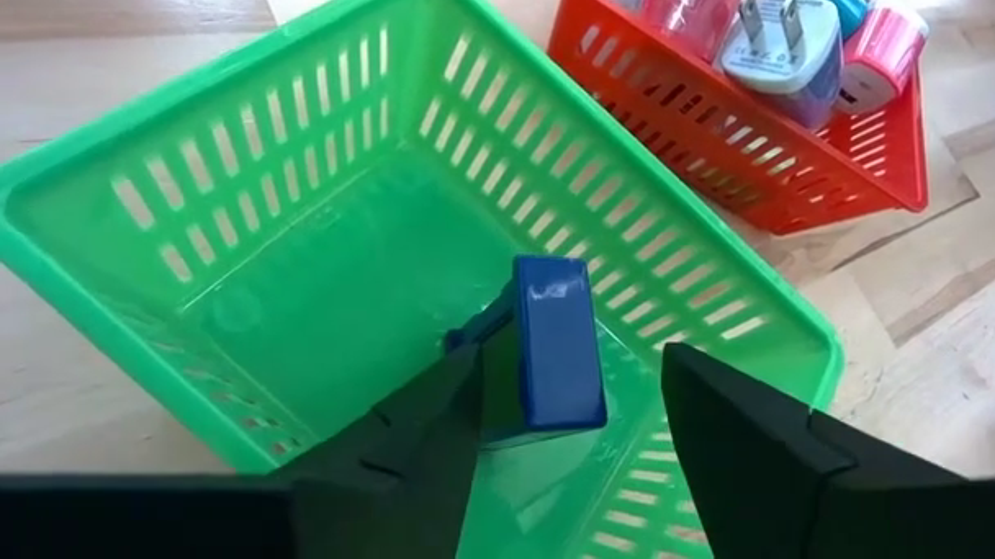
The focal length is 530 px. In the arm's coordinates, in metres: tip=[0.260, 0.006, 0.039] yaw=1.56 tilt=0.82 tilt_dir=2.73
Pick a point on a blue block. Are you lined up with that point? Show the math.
Blue block: pixel (553, 345)
Spot straight below the gripper: (577, 362)
Offset right in the picture ≈ -0.009 m
Offset up in the picture ≈ 0.002 m
Picture right, in the arm's axes = (cos(yaw), sin(yaw)) = (cos(1.56), sin(1.56)) = (0.011, 1.000)
Picture up, in the arm's axes = (-sin(yaw), cos(yaw)) = (-1.000, 0.011)
Move = offset right × picture right + offset up × picture up = -0.009 × (0.011, 1.000) + 0.002 × (-1.000, 0.011) = (-0.002, -0.009) m
Target = tip + move = (0.260, 0.006) + (-0.002, -0.009) = (0.258, -0.003) m
Distance to move = √((-0.002)² + (-0.009)²) = 0.009 m
Lined up (within 0.02 m)? 0.009 < 0.02, so yes
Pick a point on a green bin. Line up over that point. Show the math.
Green bin: pixel (246, 281)
Spot straight below the gripper: (577, 362)
Offset right in the picture ≈ -0.070 m
Offset up in the picture ≈ 0.026 m
Picture right, in the arm's axes = (cos(yaw), sin(yaw)) = (cos(1.56), sin(1.56)) = (0.011, 1.000)
Picture up, in the arm's axes = (-sin(yaw), cos(yaw)) = (-1.000, 0.011)
Move = offset right × picture right + offset up × picture up = -0.070 × (0.011, 1.000) + 0.026 × (-1.000, 0.011) = (-0.027, -0.070) m
Target = tip + move = (0.260, 0.006) + (-0.027, -0.070) = (0.233, -0.064) m
Distance to move = √((-0.027)² + (-0.070)²) = 0.075 m
Lined up before the move (within 0.02 m)? 0.075 ≥ 0.02, so no
